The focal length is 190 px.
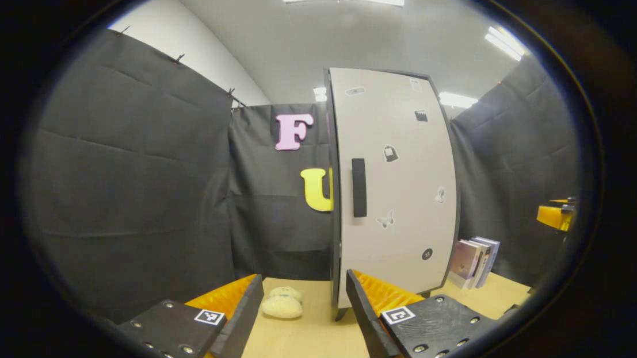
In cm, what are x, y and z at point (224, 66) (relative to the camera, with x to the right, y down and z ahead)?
(-111.3, -158.1, 164.5)

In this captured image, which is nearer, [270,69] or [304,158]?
[304,158]

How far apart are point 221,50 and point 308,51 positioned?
116.8 cm

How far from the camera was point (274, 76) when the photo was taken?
2.508m

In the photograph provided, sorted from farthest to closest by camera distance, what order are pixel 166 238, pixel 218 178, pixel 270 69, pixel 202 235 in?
pixel 270 69 → pixel 218 178 → pixel 202 235 → pixel 166 238

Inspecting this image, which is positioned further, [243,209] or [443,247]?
[243,209]

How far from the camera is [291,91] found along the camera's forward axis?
2.985 metres

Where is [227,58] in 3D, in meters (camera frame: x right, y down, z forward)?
(-1.130, -1.794, 1.676)

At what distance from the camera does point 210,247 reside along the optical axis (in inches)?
35.59

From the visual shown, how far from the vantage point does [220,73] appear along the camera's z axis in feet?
5.206

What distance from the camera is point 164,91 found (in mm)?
635

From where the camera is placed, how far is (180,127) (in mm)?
797

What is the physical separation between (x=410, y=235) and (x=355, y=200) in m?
0.202

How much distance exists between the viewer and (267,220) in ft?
3.811

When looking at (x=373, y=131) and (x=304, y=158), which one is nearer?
(x=373, y=131)

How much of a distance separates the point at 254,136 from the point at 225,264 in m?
1.084

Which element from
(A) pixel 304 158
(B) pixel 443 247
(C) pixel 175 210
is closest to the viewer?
(B) pixel 443 247

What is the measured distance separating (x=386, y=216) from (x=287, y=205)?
850mm

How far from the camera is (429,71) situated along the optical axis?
2.027 metres

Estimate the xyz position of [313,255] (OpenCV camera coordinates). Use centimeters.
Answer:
(-2.4, 56.7, 110.9)

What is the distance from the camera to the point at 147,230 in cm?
52.5

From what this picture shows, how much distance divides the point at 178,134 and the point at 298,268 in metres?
1.202

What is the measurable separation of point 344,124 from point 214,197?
95.5cm
